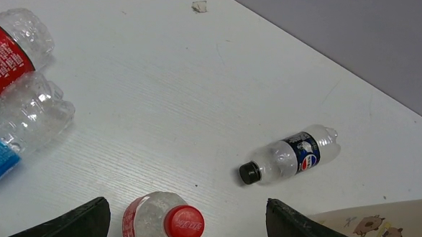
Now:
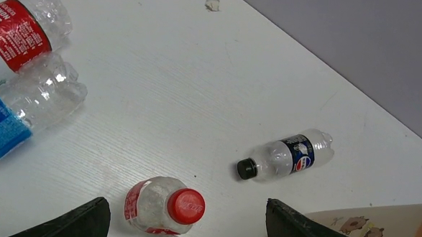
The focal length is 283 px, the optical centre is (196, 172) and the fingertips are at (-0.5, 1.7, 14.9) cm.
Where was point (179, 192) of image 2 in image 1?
[175, 209]
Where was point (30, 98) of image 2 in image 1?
[14, 122]
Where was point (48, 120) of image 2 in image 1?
[37, 142]
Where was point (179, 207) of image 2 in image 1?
[176, 226]
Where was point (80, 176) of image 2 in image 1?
[75, 197]
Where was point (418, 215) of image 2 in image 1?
out of view
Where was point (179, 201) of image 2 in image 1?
[175, 220]
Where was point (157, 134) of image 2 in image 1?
[152, 146]
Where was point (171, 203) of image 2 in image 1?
[167, 222]
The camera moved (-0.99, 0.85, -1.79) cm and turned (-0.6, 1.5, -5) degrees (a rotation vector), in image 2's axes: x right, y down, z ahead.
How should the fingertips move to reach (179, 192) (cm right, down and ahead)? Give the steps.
Match in image 1: (175, 209)
Lens distortion: small
Without the rotation = (175, 209) rotated by (0.6, -1.5, 5) degrees = (165, 204)
Disparity in x = 165 - 179 = -14 px
Pixels from centre = 165 - 196 = -31 px
Depth = (focal length × move right - pixels from centre × move ahead) / disparity = (283 × (-0.99) - (-31) × (-1.79)) / (-14) = (-280.17 - 55.49) / (-14) = -335.66 / (-14) = 24.0 cm
Right of the camera = (x - centre x) × depth / focal length = (179 - 196) × 24.0 / 283 = -1.4 cm
Down from the camera = (y - centre y) × depth / focal length = (192 - 172) × 24.0 / 283 = 1.7 cm
Offset = (right, down, depth) - fingertips = (-1.4, 1.7, 24.0) - (-0.5, 1.7, 14.9) = (-0.9, 0.0, 9.1) cm
Is that point where the fingertips would close? no
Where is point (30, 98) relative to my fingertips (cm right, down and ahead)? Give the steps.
Match in image 1: (14, 122)
Lens distortion: small
Without the rotation = (14, 122) rotated by (0.6, -1.5, 5) degrees = (8, 102)
Disparity in x = 8 - 30 = -22 px
Pixels from centre = 8 - 196 = -188 px
Depth = (focal length × move right - pixels from centre × move ahead) / disparity = (283 × (-0.99) - (-188) × (-1.79)) / (-22) = (-280.17 - 336.52) / (-22) = -616.69 / (-22) = 28.0 cm
Right of the camera ≈ -16.6 cm
Down from the camera ≈ -7.4 cm
Offset = (right, down, depth) - fingertips = (-16.6, -7.4, 28.0) - (-0.5, 1.7, 14.9) = (-16.1, -9.1, 13.1) cm
Is that point where the fingertips would close? no
